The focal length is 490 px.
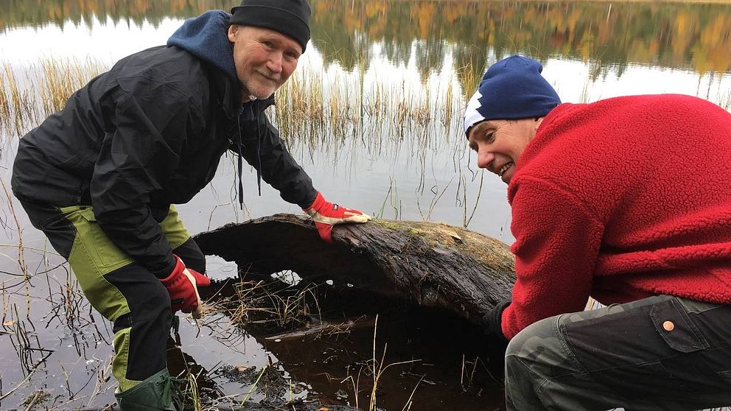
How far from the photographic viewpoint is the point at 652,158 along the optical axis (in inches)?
54.1

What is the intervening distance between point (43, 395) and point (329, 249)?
71.0 inches

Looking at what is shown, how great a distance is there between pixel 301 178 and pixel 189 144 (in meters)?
0.91

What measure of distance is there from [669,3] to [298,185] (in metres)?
29.9

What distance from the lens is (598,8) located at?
23047 millimetres

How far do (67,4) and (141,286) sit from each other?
89.1 ft

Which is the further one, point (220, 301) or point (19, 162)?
point (220, 301)

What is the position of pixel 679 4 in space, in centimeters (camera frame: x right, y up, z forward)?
(1614, 1033, 2531)

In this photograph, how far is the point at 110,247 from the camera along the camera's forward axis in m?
2.28

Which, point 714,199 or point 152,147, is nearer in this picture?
point 714,199

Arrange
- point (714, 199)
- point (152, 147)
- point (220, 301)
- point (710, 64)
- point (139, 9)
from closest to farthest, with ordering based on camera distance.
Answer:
point (714, 199)
point (152, 147)
point (220, 301)
point (710, 64)
point (139, 9)

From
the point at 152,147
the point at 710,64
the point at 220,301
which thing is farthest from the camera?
the point at 710,64

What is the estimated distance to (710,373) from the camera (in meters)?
1.40

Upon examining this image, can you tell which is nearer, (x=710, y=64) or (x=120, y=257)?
(x=120, y=257)

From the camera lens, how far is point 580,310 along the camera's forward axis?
1686mm

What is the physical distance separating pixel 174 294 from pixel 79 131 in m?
0.88

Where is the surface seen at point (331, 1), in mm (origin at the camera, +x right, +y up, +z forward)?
(-1732, 10335, 24859)

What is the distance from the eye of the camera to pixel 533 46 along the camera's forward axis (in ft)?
40.3

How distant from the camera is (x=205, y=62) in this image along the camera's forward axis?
2.23 metres

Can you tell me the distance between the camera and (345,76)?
317 inches

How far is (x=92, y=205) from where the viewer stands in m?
2.26

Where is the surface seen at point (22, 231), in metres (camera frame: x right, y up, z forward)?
(-2.95, -0.22, 4.23)

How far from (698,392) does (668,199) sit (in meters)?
0.62
